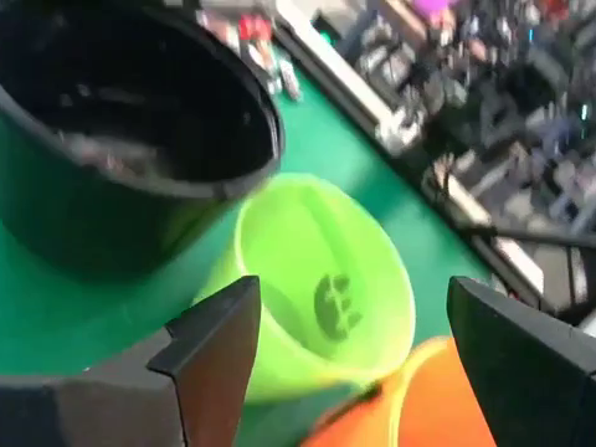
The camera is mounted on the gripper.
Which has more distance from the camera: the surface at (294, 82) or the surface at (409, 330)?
The surface at (294, 82)
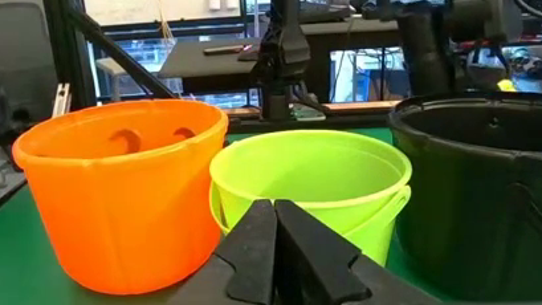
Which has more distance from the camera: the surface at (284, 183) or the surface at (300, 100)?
The surface at (300, 100)
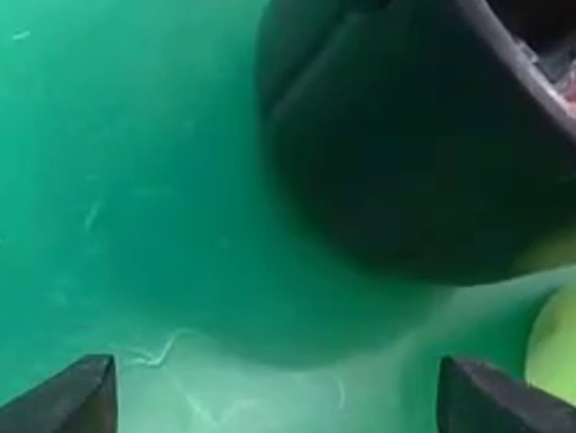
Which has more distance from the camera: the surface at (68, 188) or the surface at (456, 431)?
The surface at (68, 188)
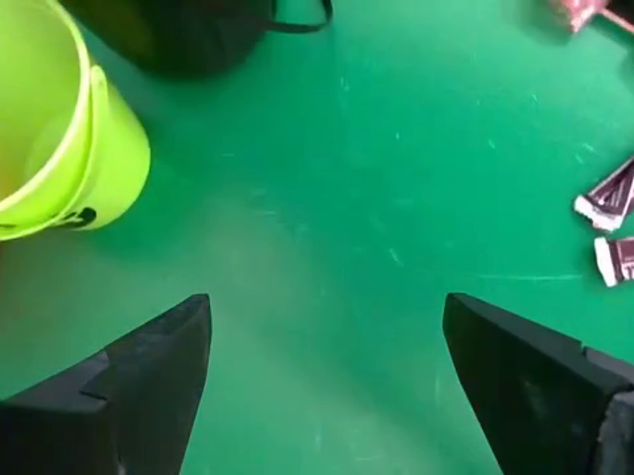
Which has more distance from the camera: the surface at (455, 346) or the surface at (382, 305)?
The surface at (382, 305)
